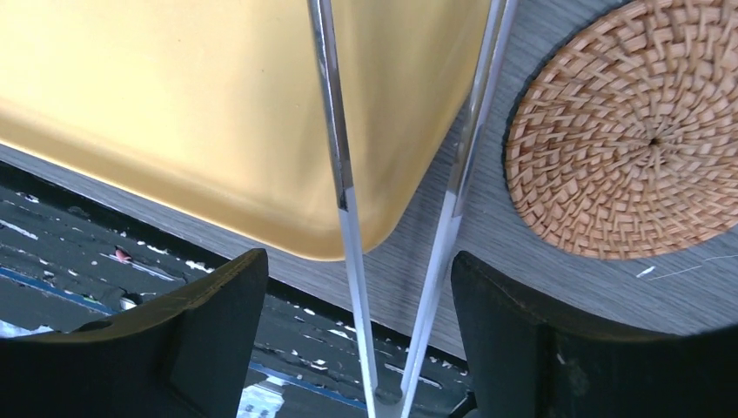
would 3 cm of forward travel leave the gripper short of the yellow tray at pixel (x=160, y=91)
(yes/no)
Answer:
yes
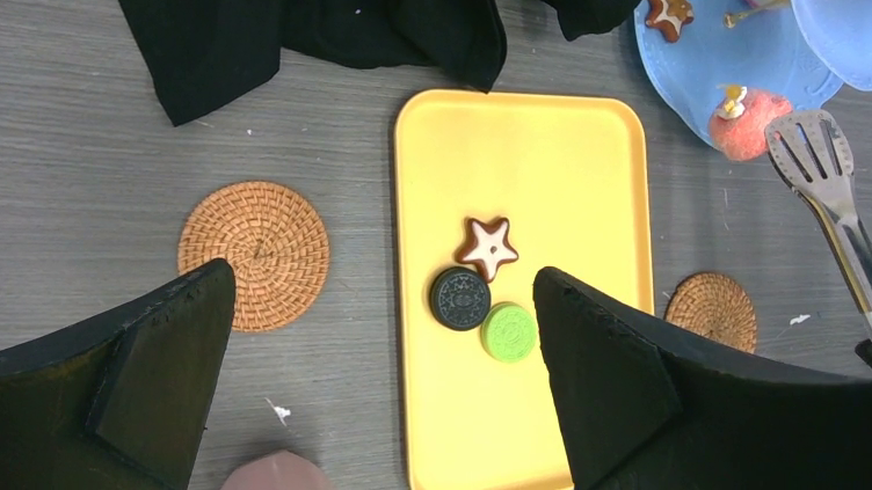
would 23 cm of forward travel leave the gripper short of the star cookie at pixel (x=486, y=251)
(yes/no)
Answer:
no
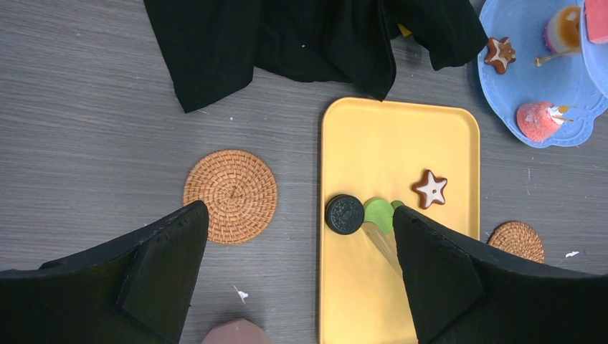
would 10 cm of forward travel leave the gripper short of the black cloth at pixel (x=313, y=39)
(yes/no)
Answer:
yes
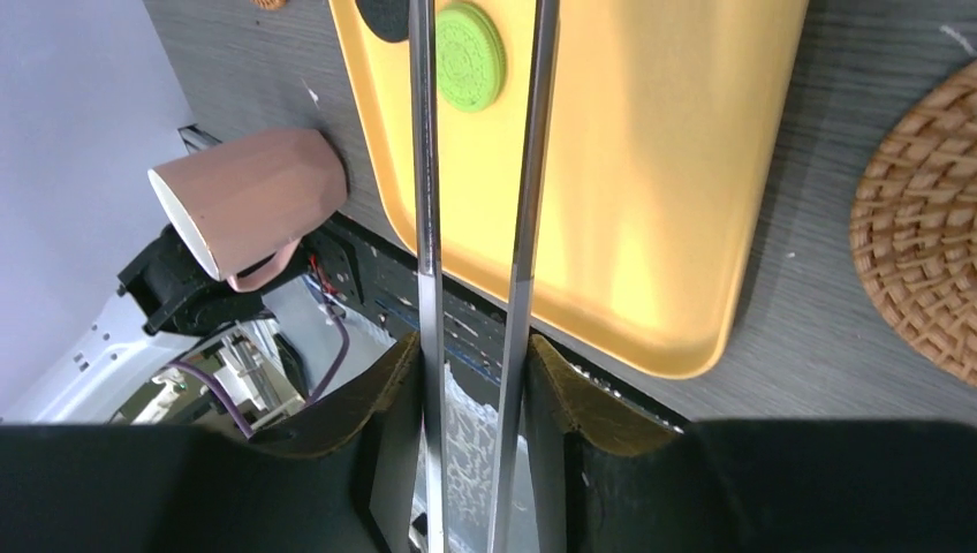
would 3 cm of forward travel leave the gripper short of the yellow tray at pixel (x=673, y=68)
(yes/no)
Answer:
yes
